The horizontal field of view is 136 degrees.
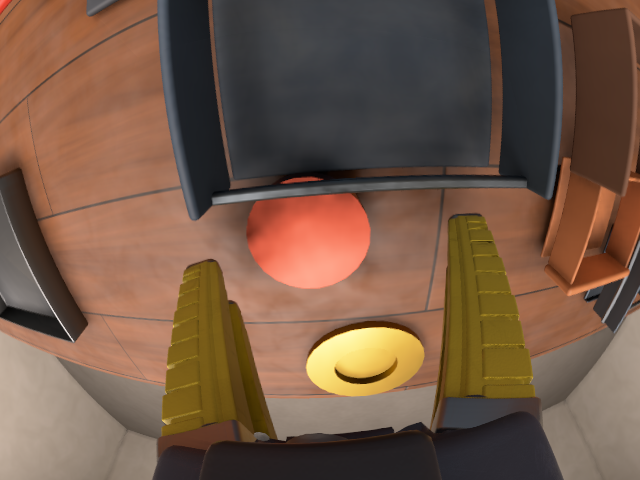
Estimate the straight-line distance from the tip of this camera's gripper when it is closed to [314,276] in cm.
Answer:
2.5

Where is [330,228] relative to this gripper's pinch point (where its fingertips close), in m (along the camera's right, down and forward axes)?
(-0.003, -0.023, 0.006)

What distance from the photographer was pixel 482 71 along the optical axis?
11.7cm

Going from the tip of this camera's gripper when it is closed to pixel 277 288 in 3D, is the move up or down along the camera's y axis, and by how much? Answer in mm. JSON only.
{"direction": "down", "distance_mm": 19}

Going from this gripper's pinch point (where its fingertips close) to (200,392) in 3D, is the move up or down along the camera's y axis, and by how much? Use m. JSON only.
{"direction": "down", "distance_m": 0.027}

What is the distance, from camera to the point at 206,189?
10.5 centimetres

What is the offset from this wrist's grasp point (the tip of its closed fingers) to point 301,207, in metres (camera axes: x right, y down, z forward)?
(-0.019, -0.034, 0.000)

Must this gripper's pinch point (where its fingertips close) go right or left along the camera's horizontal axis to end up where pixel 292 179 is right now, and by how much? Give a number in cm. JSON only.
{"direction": "left", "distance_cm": 2.3}

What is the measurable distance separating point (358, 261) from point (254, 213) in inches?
2.65

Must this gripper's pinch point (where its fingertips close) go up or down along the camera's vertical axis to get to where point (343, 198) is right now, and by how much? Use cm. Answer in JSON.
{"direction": "up", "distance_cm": 3.9}

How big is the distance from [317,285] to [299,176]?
0.229 feet

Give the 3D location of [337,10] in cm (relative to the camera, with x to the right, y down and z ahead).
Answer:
(0.9, -12.0, 10.6)

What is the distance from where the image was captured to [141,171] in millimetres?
154

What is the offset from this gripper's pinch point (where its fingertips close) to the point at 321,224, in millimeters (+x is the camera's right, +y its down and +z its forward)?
(-8, -25, 5)

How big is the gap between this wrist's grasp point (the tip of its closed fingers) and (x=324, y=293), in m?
0.058

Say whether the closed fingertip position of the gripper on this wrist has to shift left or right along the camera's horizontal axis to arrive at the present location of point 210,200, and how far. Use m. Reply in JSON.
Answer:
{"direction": "left", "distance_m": 0.056}

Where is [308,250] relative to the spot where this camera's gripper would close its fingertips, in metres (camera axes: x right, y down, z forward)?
(-0.016, -0.011, 0.013)

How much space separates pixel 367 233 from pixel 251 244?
2.68 inches

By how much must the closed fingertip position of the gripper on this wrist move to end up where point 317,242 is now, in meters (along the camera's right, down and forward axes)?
(-0.010, -0.015, 0.010)

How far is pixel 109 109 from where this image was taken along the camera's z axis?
0.431 ft
